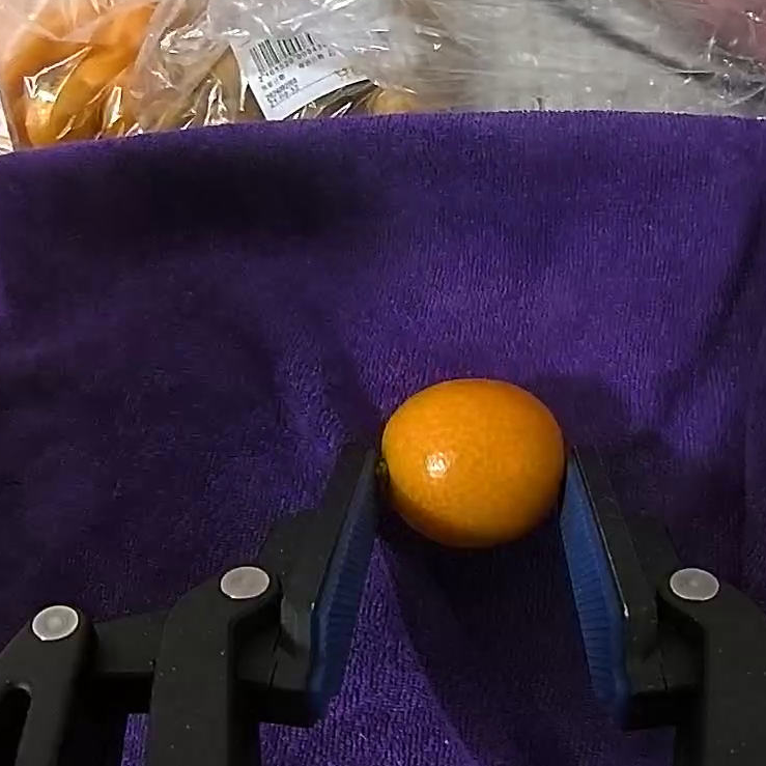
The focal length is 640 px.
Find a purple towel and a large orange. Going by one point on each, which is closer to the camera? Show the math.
Purple towel: pixel (177, 318), depth ≈ 16.2 cm
Large orange: pixel (471, 454), depth ≈ 10.5 cm
Comparison: 10.5 < 16.2
Closer to the camera: large orange
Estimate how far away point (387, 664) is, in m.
0.112
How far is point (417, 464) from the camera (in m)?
0.107
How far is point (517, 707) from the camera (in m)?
0.105
